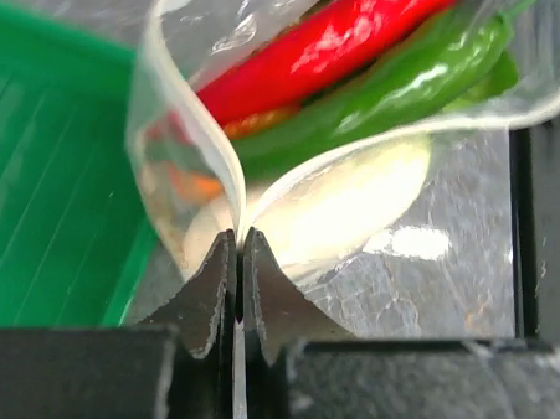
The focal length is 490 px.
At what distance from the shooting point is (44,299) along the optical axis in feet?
1.062

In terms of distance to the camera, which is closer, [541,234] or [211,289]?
[211,289]

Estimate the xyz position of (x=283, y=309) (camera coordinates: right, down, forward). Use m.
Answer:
(0.001, 0.018, 0.089)

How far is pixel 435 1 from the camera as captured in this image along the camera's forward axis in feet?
0.638

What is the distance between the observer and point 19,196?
0.332m

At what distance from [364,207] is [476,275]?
0.772 feet

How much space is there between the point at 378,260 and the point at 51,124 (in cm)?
26.8

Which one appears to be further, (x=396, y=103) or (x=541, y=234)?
(x=541, y=234)

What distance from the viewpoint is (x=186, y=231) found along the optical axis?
0.194 metres

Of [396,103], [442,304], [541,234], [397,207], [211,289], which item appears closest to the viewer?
[211,289]

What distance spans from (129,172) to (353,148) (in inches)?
8.41

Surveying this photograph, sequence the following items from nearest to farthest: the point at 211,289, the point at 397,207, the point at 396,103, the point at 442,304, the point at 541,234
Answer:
the point at 211,289 < the point at 396,103 < the point at 397,207 < the point at 442,304 < the point at 541,234

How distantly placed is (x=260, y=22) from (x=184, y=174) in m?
0.065

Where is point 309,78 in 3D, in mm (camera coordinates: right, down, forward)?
(12, -53, 194)

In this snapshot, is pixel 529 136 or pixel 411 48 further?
pixel 529 136

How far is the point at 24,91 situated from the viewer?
0.346 metres

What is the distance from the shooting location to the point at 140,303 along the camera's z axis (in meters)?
0.340

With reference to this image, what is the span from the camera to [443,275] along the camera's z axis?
397 millimetres

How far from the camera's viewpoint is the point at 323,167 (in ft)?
0.633

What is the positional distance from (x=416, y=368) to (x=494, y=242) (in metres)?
0.415

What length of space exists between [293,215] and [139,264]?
0.128 metres

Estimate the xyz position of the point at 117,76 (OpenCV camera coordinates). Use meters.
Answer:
(-0.113, -0.093, 0.327)

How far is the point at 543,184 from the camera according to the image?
0.434m
